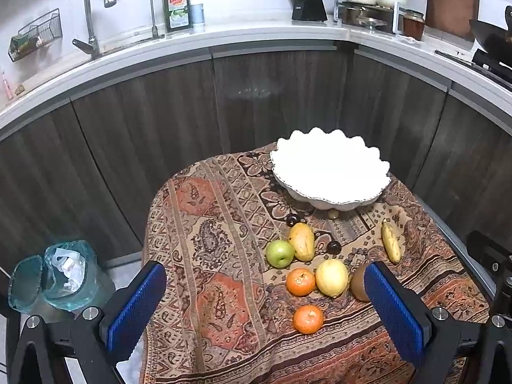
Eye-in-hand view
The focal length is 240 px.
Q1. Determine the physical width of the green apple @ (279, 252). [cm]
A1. 4.9 centimetres or so.

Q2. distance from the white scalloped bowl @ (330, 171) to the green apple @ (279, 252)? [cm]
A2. About 28.9 centimetres apart.

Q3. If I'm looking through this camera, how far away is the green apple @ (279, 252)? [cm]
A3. Roughly 39.6 centimetres.

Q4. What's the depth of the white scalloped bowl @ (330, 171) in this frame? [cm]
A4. 59.5 centimetres.

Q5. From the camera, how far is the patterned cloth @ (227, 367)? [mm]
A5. Somewhere near 282 millimetres.

